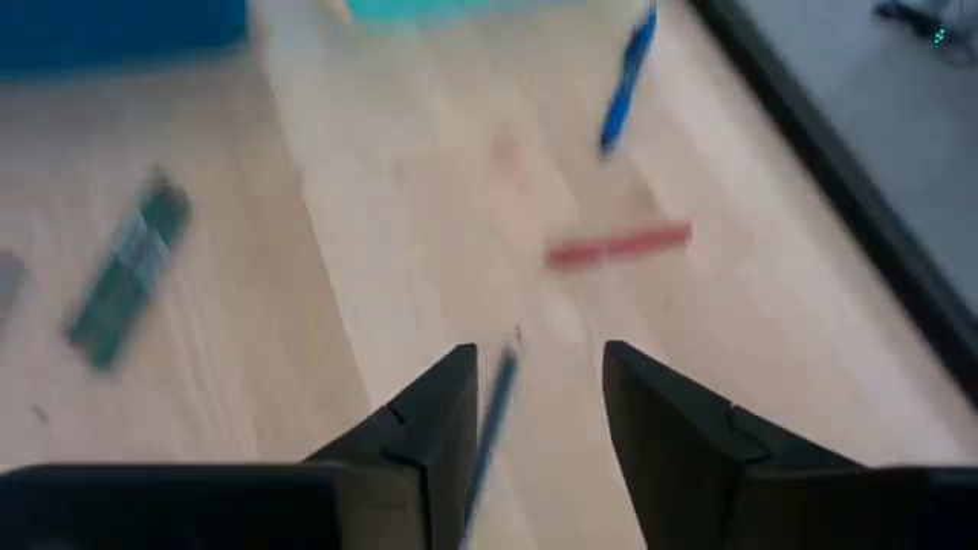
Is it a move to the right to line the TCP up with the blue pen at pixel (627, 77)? yes
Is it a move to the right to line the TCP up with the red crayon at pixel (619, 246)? yes
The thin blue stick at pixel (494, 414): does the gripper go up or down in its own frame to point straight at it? down
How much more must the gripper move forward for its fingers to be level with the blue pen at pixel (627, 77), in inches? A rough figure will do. around 10 inches
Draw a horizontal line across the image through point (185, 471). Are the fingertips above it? yes
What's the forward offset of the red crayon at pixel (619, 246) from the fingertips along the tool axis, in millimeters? around 166 millimeters
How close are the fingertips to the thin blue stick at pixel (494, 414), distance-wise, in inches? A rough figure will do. around 5 inches
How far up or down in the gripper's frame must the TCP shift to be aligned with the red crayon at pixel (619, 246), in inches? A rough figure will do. 1 inch down
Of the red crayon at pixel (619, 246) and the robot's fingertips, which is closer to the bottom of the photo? the robot's fingertips
